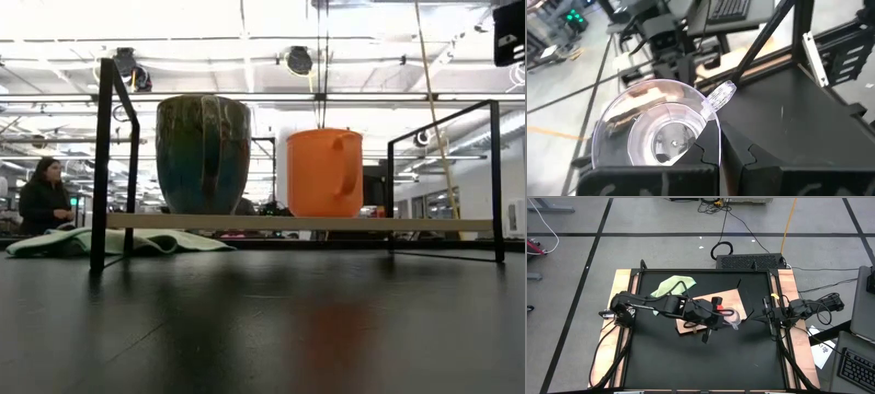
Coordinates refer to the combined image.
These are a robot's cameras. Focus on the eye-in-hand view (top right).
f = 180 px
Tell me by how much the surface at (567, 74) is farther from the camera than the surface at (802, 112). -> around 2.71 m
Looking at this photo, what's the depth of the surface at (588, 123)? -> around 2.17 m
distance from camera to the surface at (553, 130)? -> around 2.28 m
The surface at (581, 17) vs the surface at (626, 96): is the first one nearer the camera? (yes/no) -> no
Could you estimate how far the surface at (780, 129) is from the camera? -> around 0.45 m
